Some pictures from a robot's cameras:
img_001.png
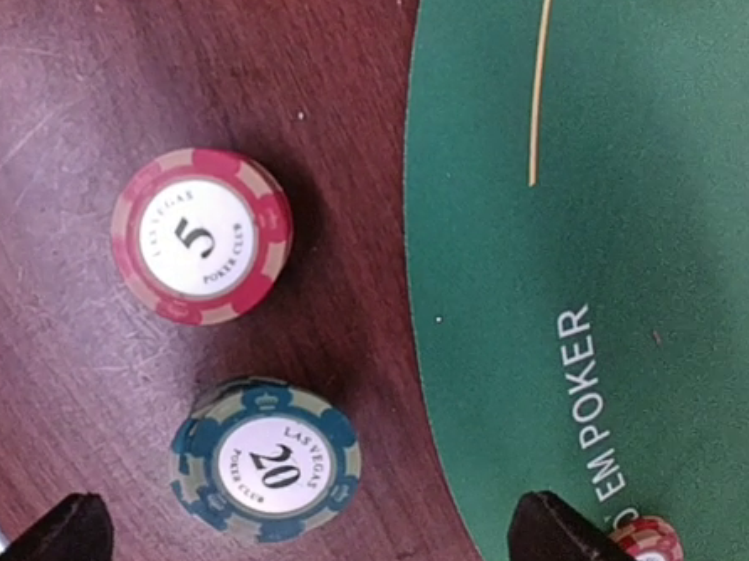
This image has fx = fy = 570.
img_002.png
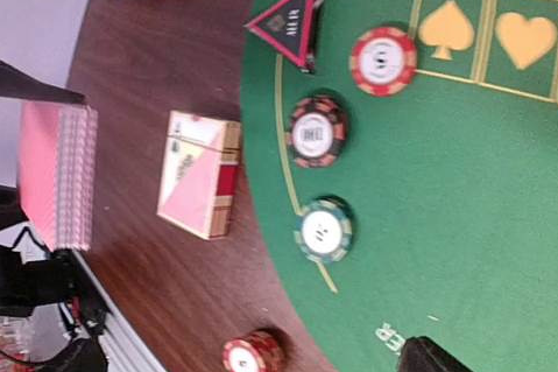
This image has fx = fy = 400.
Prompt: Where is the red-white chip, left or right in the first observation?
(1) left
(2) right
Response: 1

